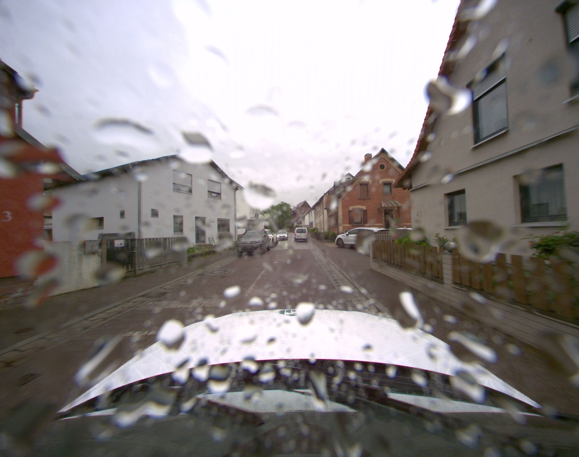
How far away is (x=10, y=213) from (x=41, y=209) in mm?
481

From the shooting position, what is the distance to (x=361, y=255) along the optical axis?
42.0 feet

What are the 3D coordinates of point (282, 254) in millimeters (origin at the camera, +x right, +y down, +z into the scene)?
(-689, 1739, 13726)

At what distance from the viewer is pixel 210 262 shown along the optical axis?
11146mm

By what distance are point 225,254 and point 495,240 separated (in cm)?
1341

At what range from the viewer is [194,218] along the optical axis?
52.9 ft

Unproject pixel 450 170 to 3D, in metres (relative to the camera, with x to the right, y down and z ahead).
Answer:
(4.44, -1.57, 6.11)

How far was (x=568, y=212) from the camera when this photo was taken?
3.47 m

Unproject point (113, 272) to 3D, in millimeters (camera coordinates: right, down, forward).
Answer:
(-5744, 1417, 6915)

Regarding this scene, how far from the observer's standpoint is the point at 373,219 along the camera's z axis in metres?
23.8

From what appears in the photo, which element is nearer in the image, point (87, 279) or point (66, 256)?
point (66, 256)

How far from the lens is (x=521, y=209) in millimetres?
4297

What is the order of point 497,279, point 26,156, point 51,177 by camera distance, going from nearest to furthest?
point 497,279, point 26,156, point 51,177

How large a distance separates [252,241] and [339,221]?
1275 centimetres

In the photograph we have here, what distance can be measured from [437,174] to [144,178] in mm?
14835

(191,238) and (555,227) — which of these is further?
(191,238)

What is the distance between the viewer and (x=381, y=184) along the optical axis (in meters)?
23.9

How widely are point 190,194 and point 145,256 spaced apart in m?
8.54

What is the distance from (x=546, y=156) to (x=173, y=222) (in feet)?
54.7

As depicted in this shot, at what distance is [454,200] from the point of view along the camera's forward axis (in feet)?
20.8

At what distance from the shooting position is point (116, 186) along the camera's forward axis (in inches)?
544

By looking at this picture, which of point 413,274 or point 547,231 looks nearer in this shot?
point 547,231

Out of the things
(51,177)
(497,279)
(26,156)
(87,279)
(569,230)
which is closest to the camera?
(497,279)
